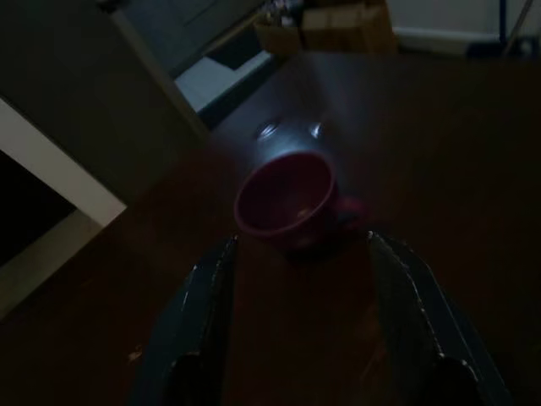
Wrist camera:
In terms of distance to the camera, which is greater: point 420,147 or point 46,142?

point 46,142

Guess how far the cup at 288,200 is from the lens. A rough figure will do.

I'd say 33 centimetres.

What's the depth to point 414,94? A rough figure will do.

39 centimetres or so.

